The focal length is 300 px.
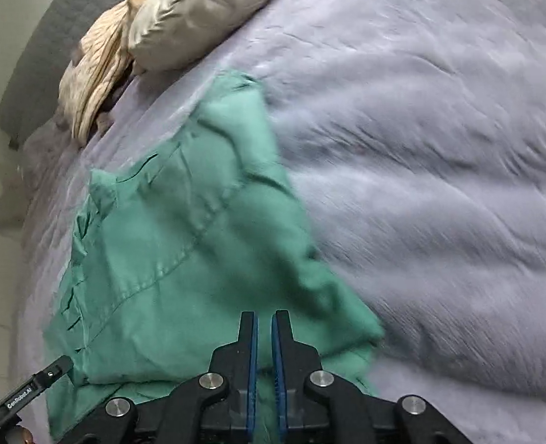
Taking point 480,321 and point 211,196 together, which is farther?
point 211,196

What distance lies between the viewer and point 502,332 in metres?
0.09

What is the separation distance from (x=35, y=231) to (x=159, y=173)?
0.87m

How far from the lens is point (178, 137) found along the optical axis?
238 mm

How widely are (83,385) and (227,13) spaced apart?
46.0cm

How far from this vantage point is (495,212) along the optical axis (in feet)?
0.34

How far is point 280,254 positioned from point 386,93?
0.369 feet

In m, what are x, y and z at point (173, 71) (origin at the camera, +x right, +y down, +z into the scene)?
(-0.149, -0.234, 0.406)

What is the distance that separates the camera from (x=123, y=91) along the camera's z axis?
569 mm

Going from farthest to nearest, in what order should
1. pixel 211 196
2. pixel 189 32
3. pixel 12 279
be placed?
pixel 12 279 → pixel 189 32 → pixel 211 196

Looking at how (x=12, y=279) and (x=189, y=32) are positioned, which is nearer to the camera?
(x=189, y=32)

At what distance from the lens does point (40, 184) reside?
1034 mm

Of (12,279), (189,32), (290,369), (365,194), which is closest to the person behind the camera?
(290,369)

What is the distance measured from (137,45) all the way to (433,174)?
1.370 feet

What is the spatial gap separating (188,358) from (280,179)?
0.382ft

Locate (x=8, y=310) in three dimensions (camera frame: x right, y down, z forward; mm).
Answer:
(-1765, 559, 1368)

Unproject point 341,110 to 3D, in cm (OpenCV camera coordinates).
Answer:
(4.2, -6.9, 17.3)

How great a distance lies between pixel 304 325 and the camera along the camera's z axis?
5.21 inches

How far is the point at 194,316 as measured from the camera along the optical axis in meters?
0.17

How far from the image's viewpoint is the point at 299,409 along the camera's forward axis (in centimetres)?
6.8

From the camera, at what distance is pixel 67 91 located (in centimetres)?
59.6

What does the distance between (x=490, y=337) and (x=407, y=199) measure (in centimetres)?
7.4

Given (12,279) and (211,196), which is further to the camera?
(12,279)
